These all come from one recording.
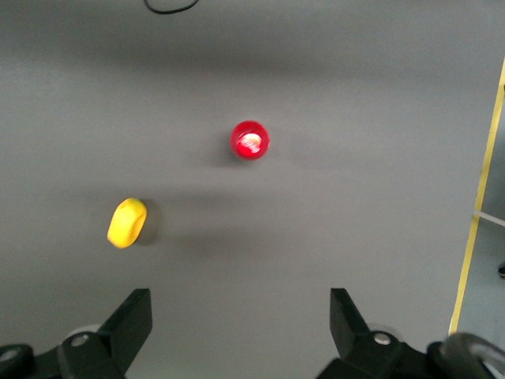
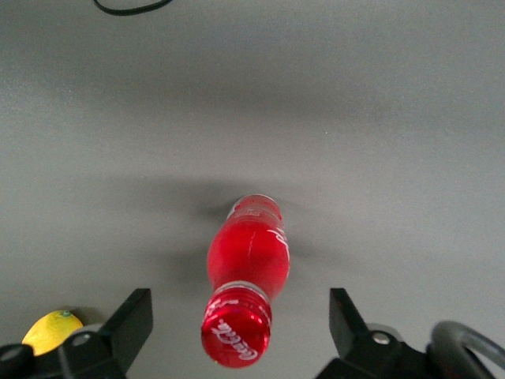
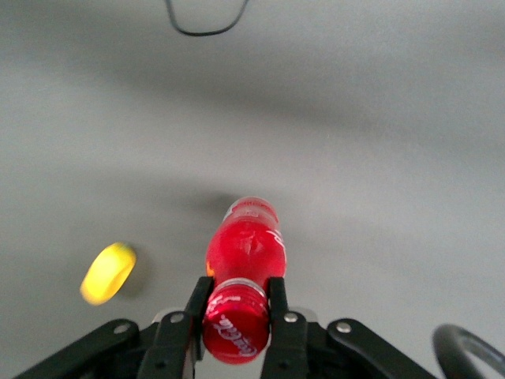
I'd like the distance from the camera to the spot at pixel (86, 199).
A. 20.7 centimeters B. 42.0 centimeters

B. 42.0 centimeters

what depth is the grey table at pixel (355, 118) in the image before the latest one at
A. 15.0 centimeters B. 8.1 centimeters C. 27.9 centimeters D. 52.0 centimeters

C. 27.9 centimeters

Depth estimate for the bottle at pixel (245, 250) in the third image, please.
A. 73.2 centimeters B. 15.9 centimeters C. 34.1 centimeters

B. 15.9 centimeters

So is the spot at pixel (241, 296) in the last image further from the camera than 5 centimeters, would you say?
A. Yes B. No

A. Yes

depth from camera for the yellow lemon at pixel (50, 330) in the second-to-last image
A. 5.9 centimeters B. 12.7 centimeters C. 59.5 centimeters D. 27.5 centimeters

D. 27.5 centimeters

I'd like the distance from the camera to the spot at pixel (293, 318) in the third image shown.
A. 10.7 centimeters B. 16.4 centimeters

A. 10.7 centimeters

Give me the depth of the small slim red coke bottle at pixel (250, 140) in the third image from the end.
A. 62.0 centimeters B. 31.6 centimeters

B. 31.6 centimeters

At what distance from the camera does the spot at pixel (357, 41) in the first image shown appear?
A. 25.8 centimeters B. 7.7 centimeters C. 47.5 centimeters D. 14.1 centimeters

C. 47.5 centimeters

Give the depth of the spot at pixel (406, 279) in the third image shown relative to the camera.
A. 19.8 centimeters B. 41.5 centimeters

B. 41.5 centimeters

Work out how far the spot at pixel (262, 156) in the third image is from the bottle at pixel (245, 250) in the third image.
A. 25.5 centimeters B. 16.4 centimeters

A. 25.5 centimeters

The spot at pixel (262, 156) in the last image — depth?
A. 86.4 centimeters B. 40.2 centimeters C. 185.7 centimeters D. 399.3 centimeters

B. 40.2 centimeters

